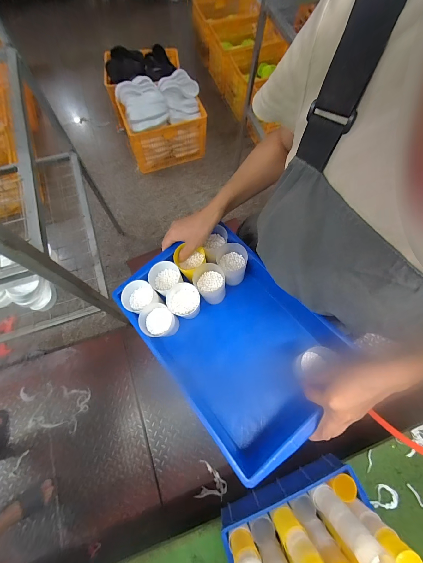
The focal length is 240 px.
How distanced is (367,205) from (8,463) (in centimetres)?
166.3

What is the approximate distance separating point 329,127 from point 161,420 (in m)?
1.293

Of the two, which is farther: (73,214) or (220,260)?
(73,214)

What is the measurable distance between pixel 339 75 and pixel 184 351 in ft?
1.518

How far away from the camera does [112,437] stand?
1134mm

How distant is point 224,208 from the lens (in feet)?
1.504

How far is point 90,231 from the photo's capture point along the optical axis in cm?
111.8

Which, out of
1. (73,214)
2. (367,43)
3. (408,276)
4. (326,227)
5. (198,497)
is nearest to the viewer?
(367,43)

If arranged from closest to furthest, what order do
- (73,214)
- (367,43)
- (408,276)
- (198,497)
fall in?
(367,43) < (408,276) < (198,497) < (73,214)

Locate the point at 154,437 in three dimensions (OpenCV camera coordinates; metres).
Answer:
(-0.267, 0.734, 1.131)

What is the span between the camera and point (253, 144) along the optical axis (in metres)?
2.551

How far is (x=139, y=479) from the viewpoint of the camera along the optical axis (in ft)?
3.572

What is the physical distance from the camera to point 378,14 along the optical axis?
17.9 centimetres

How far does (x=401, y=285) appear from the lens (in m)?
0.234

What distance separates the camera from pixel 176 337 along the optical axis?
1.664 feet

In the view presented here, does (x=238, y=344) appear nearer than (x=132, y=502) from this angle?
Yes

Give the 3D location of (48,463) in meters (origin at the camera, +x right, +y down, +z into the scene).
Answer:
(-0.753, 0.846, 1.115)

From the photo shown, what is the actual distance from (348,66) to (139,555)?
112.8cm

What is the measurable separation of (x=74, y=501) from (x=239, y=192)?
146.3cm

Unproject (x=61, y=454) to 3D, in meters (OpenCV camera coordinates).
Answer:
(-0.699, 0.812, 1.127)

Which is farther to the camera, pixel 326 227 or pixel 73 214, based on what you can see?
pixel 73 214

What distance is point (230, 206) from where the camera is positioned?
470 mm

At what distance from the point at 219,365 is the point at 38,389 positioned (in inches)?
45.19
